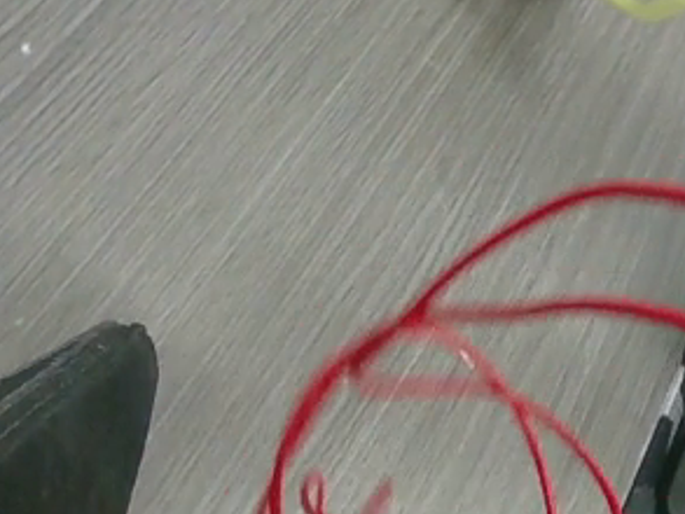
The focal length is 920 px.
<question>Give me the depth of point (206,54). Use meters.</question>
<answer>~0.341 meters</answer>
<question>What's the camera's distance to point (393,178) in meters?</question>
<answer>~0.365 meters</answer>
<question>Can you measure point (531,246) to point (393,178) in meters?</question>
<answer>~0.069 meters</answer>
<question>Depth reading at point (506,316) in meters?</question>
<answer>~0.373 meters</answer>
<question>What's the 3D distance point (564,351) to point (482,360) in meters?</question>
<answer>~0.042 meters</answer>
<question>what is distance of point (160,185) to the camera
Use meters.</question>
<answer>~0.322 meters</answer>
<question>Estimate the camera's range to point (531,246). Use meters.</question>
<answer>~0.387 meters</answer>
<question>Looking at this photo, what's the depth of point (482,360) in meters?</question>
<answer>~0.363 meters</answer>
